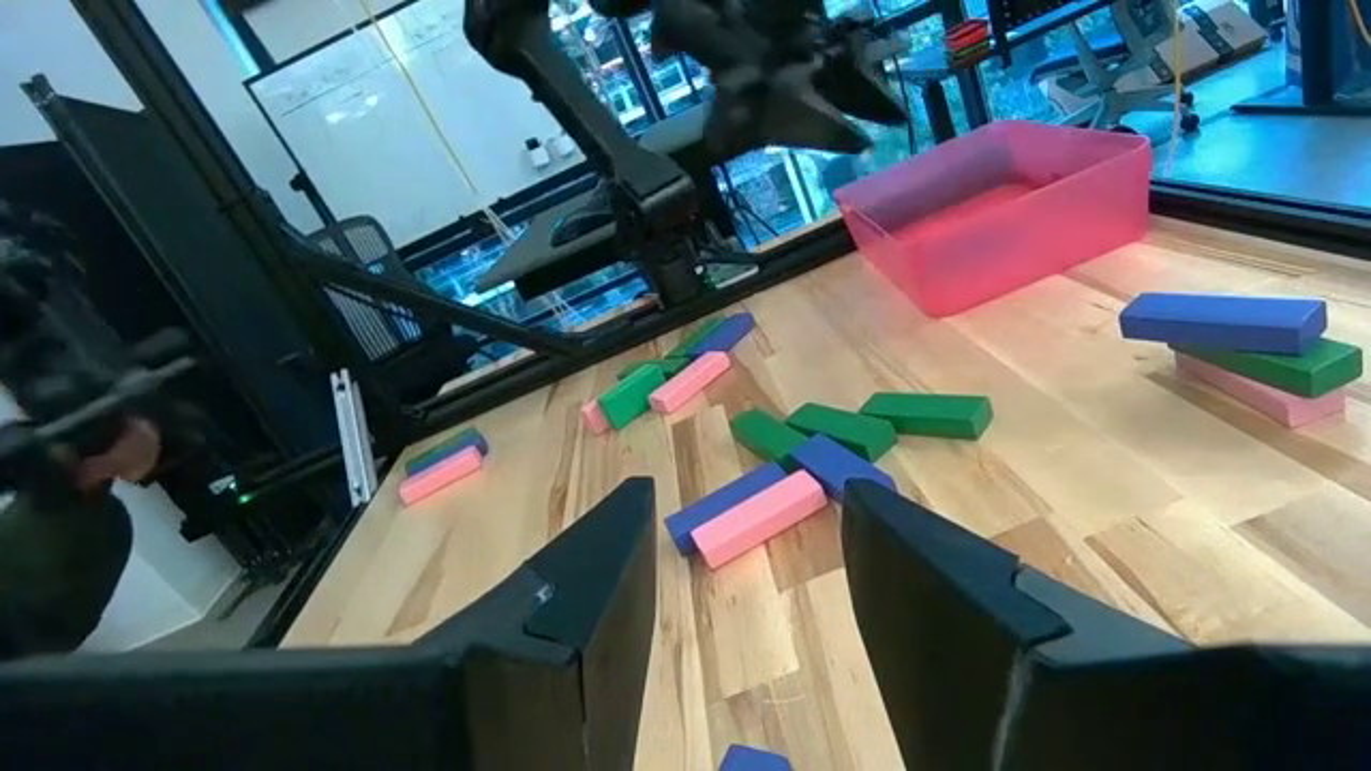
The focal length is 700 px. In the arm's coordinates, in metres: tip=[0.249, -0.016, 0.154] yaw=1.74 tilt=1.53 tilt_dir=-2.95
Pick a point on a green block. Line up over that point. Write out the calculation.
Green block: at (860, 431)
Where the gripper would land: below the image
Offset right in the image ≈ 0.027 m
Offset up in the image ≈ 0.274 m
Image right, in the arm's axes = (cos(yaw), sin(yaw)) = (cos(1.74), sin(1.74)) = (-0.168, 0.986)
Image up, in the arm's axes = (-sin(yaw), cos(yaw)) = (-0.986, -0.168)
Move = offset right × image right + offset up × image up = 0.027 × (-0.168, 0.986) + 0.274 × (-0.986, -0.168) = (-0.275, -0.019) m
Goal = tip + move = (0.249, -0.016) + (-0.275, -0.019) = (-0.026, -0.035) m
Length of the move = √((-0.275)² + (-0.019)²) = 0.276 m
Lined up before the move (within 0.02 m)? 0.276 ≥ 0.02, so no
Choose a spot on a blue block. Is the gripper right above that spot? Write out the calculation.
Blue block: at (1258, 324)
Where the gripper would land: below the image
Offset right in the image ≈ 0.200 m
Offset up in the image ≈ 0.194 m
Image right, in the arm's axes = (cos(yaw), sin(yaw)) = (cos(1.74), sin(1.74)) = (-0.168, 0.986)
Image up, in the arm's axes = (-sin(yaw), cos(yaw)) = (-0.986, -0.168)
Move = offset right × image right + offset up × image up = 0.200 × (-0.168, 0.986) + 0.194 × (-0.986, -0.168) = (-0.225, 0.165) m
Goal = tip + move = (0.249, -0.016) + (-0.225, 0.165) = (0.024, 0.149) m
Length of the move = √((-0.225)² + 0.165²) = 0.279 m
Lined up (within 0.02 m)? 0.279 ≥ 0.02, so no
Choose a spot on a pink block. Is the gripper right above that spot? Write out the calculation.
Pink block: at (793, 500)
Where the gripper would land: below the image
Offset right in the image ≈ -0.020 m
Offset up in the image ≈ 0.233 m
Image right, in the arm's axes = (cos(yaw), sin(yaw)) = (cos(1.74), sin(1.74)) = (-0.168, 0.986)
Image up, in the arm's axes = (-sin(yaw), cos(yaw)) = (-0.986, -0.168)
Move = offset right × image right + offset up × image up = -0.020 × (-0.168, 0.986) + 0.233 × (-0.986, -0.168) = (-0.226, -0.059) m
Goal = tip + move = (0.249, -0.016) + (-0.226, -0.059) = (0.023, -0.075) m
Length of the move = √((-0.226)² + (-0.059)²) = 0.234 m
Lined up (within 0.02 m)? 0.234 ≥ 0.02, so no
